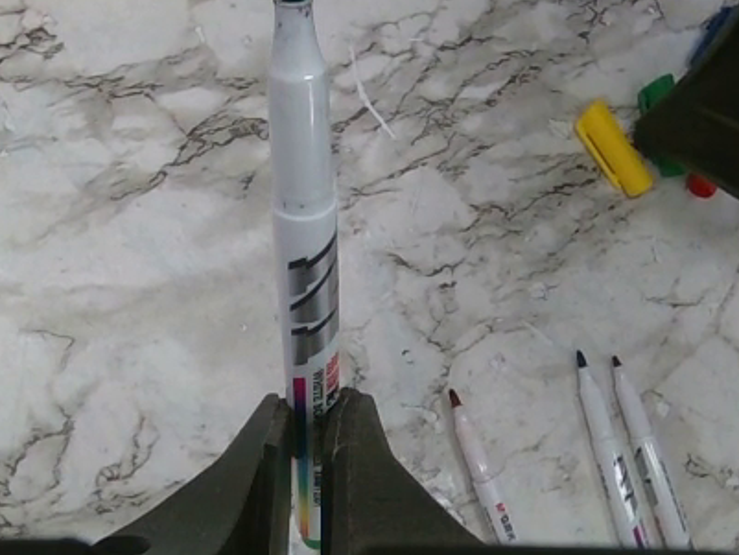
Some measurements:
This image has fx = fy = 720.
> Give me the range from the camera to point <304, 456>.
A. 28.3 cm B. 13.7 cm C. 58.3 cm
B. 13.7 cm
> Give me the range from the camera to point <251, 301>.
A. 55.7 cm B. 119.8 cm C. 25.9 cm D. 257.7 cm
C. 25.9 cm
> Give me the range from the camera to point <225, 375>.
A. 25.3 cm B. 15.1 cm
A. 25.3 cm
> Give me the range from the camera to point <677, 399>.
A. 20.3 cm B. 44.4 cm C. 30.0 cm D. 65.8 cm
C. 30.0 cm
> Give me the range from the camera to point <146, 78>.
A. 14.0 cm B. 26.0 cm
B. 26.0 cm
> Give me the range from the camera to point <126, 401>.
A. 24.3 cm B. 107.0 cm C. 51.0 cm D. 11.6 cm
A. 24.3 cm
